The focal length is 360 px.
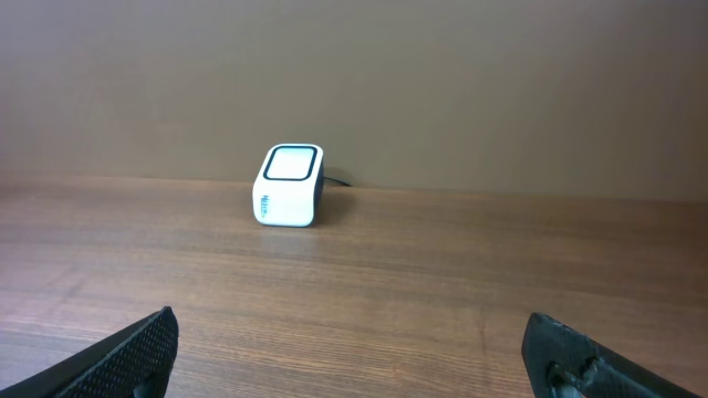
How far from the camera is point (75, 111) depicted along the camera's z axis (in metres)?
0.68

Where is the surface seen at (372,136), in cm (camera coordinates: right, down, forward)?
(3.7, -10.3, 60.5)

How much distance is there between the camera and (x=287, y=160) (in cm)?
54.6

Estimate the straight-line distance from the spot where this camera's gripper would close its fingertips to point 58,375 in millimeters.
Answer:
60

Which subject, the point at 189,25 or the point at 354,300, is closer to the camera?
the point at 354,300

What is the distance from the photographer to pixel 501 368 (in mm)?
298

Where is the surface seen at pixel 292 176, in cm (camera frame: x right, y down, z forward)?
(-8.4, -3.1, 52.0)

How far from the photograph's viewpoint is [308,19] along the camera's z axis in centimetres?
54.0

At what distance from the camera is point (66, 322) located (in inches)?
14.09

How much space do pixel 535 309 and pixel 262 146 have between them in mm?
492

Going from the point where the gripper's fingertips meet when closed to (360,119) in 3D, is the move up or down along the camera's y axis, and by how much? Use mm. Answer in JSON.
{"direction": "up", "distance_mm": 164}

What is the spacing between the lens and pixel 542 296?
378mm

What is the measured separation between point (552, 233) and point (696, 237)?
186 mm

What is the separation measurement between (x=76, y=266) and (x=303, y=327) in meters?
0.32

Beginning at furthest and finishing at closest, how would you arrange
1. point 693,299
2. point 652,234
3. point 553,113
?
point 553,113
point 652,234
point 693,299

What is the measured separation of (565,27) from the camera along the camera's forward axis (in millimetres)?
490

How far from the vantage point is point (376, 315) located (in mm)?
359

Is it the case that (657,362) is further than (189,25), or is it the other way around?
(189,25)

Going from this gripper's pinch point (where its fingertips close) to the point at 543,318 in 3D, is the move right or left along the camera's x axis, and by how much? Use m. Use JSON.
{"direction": "right", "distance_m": 0.048}

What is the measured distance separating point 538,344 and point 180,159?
713 millimetres

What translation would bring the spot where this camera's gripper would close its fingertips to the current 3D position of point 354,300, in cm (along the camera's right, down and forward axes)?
(0.4, 7.3, 28.5)

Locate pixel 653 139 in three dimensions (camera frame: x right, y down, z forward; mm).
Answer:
(456, -88, 535)

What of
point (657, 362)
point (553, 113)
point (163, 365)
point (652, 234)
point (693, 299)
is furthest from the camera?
point (553, 113)

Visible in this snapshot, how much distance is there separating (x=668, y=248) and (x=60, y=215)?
88.5cm

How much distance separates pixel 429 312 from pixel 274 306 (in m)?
0.16

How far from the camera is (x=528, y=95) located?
0.54m

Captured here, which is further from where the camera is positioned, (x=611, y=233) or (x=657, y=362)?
(x=611, y=233)
